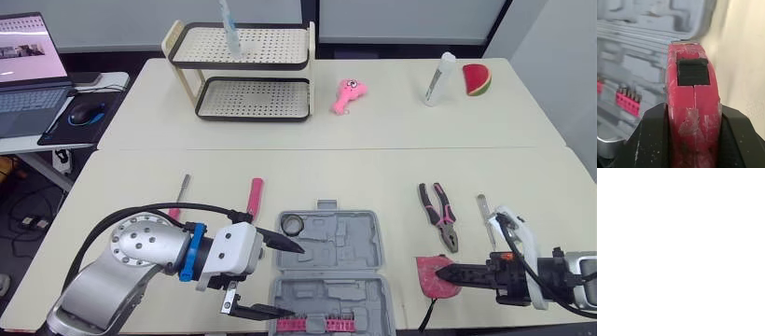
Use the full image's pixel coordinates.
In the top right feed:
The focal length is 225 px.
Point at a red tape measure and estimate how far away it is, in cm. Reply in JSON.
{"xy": [693, 120], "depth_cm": 7.2}
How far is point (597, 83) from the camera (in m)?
0.307
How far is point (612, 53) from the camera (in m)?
0.290
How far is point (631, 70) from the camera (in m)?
0.252
